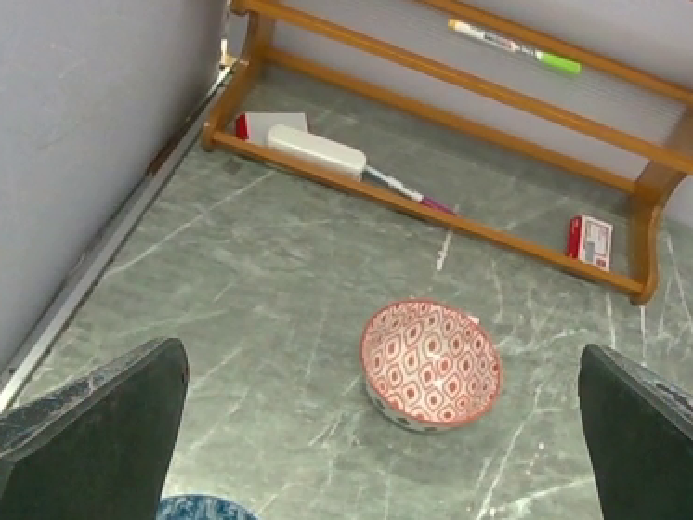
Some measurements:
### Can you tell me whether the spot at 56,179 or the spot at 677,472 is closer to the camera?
The spot at 677,472.

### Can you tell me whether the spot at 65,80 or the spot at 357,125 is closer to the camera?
The spot at 65,80.

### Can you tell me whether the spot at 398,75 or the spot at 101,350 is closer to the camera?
The spot at 101,350.

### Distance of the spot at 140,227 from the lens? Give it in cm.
~67.2 centimeters.

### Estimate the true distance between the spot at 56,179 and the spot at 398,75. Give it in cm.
~44.1 centimeters.

